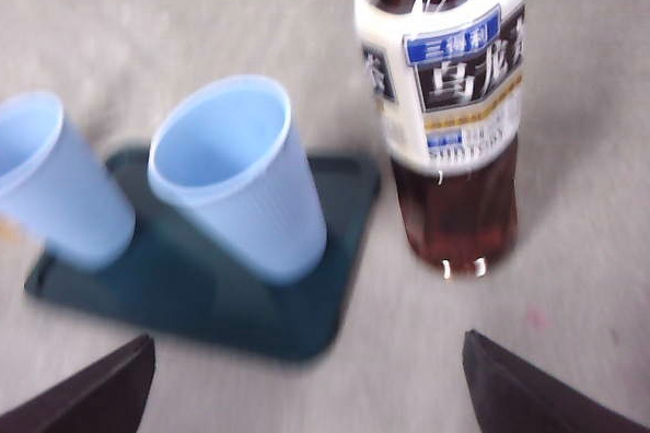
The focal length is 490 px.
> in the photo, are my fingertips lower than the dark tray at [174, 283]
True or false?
True
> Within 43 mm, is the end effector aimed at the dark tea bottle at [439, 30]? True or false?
False
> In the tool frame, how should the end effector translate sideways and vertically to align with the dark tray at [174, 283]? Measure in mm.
98 mm to the left, 94 mm down
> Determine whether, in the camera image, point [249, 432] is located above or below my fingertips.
Below
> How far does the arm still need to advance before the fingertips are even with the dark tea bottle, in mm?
Approx. 81 mm
